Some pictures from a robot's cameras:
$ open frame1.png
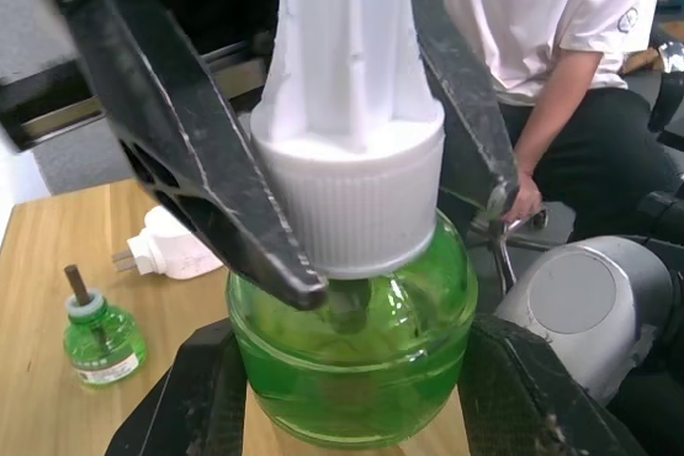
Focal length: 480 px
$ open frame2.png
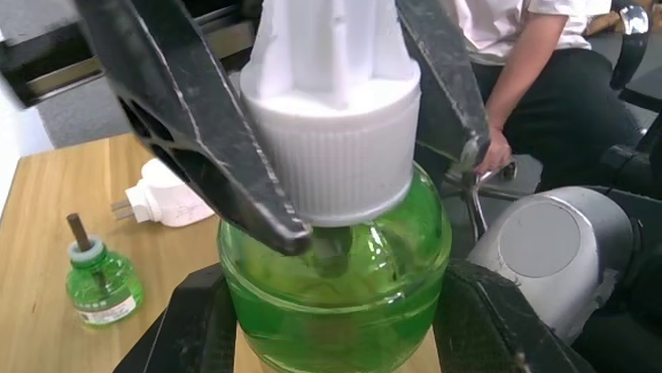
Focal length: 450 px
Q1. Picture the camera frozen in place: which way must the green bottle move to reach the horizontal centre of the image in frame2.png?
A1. right

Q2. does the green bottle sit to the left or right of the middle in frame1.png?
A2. left

